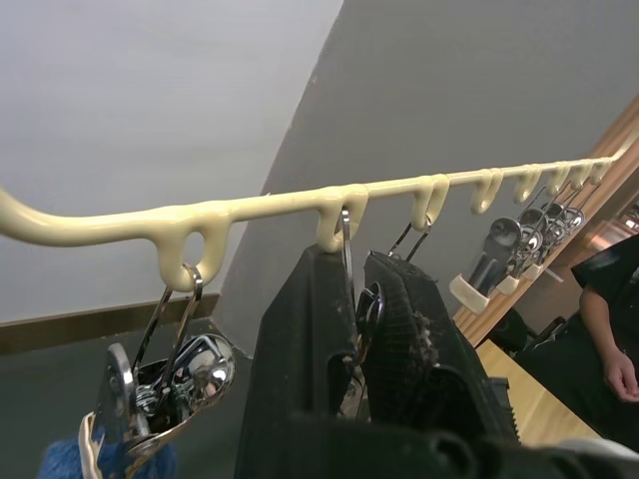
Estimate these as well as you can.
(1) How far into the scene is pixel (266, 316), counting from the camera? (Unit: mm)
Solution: 78 millimetres
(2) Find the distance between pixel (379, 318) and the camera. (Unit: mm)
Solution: 79 millimetres
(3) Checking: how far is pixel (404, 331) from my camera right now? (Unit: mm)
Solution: 70 millimetres
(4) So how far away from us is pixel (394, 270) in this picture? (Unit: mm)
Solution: 83 millimetres
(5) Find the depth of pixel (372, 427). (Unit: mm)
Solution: 54 millimetres
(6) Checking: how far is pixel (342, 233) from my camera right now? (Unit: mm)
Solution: 94 millimetres
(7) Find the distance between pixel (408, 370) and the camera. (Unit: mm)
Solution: 67 millimetres
